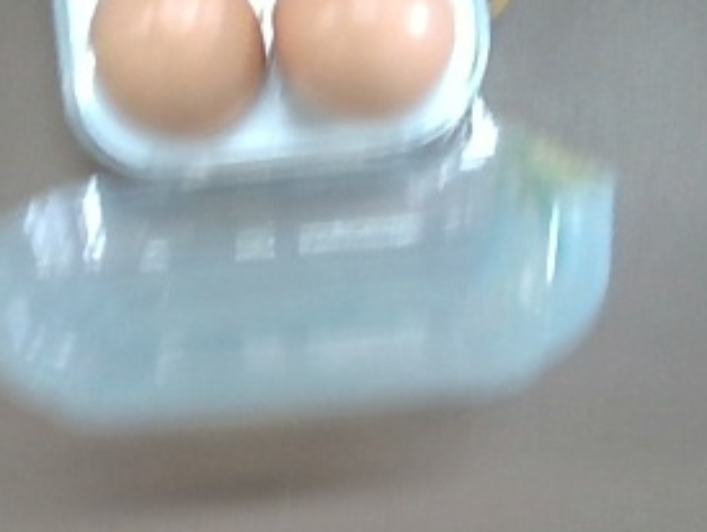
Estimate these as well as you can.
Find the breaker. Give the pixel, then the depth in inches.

not in the image

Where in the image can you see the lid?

(x=292, y=285)

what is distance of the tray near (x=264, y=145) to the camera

9.0 in

